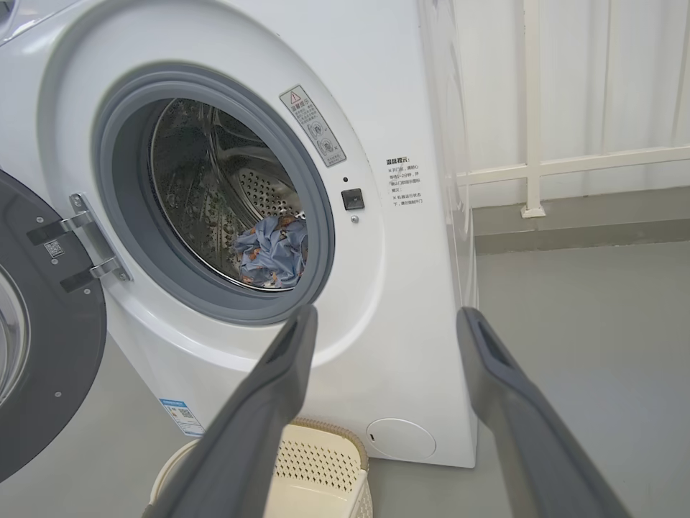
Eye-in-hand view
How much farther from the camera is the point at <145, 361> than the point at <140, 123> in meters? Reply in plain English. The point at <145, 361> sits 0.181 m further back.
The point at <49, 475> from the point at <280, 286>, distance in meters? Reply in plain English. approx 0.660 m
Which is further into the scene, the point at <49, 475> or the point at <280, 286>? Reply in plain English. The point at <49, 475> is the more distant one.
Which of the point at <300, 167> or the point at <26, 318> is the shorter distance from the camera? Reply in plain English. The point at <300, 167> is closer.
